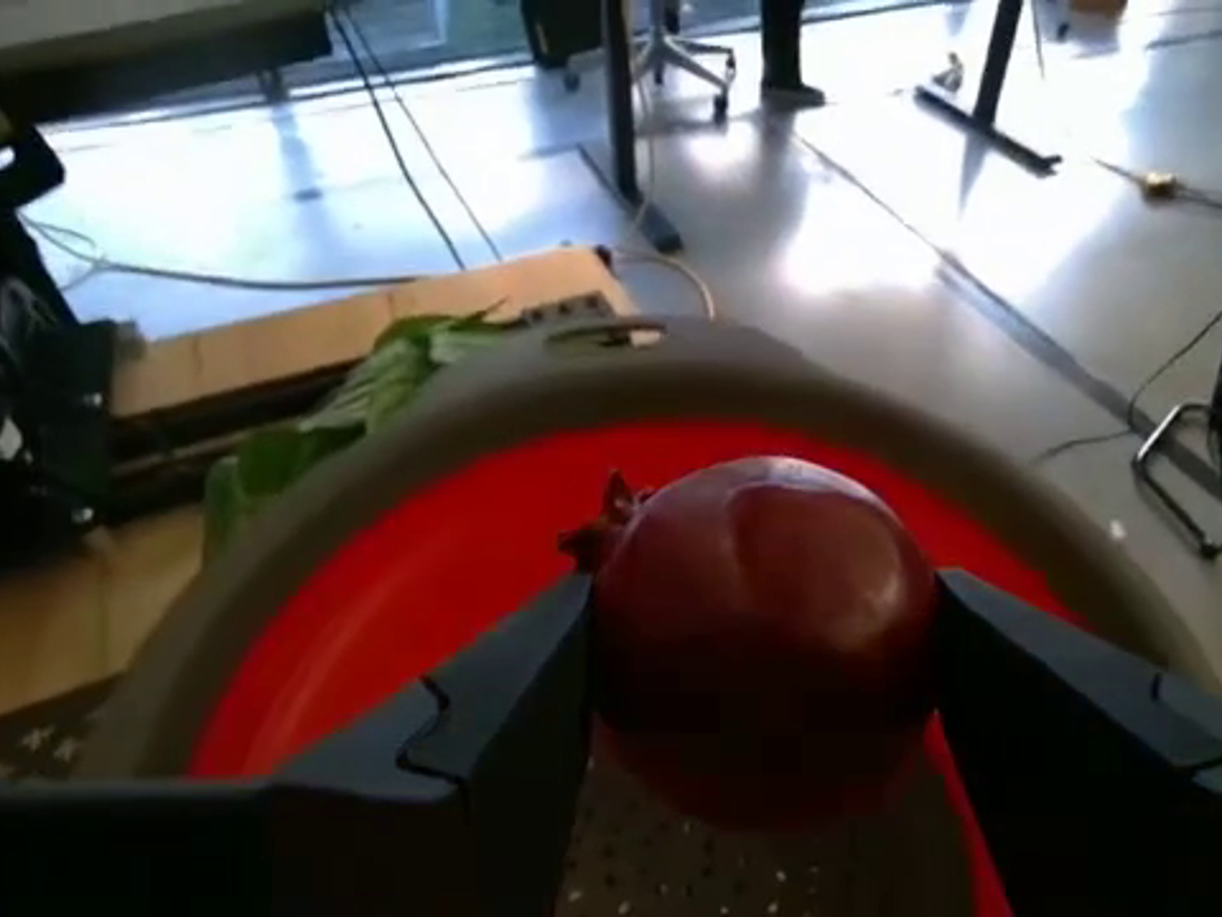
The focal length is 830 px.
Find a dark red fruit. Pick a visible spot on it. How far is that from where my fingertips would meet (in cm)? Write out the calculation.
Where the fingertips would meet: pixel (776, 602), depth ≈ 10.9 cm
Dark red fruit: pixel (762, 571), depth ≈ 9.2 cm
Ahead = object depth - fingertip depth = 9.2 - 10.9 = -1.7 cm
Right of the fingertips ≈ -0.3 cm
Down from the fingertips ≈ -0.6 cm
Distance = √(ahead² + right² + down²) = √((-1.7)² + (-0.3)² + (-0.6)²) = 1.8 cm
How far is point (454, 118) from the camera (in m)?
3.02
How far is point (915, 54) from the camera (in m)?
3.39
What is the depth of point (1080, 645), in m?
0.08
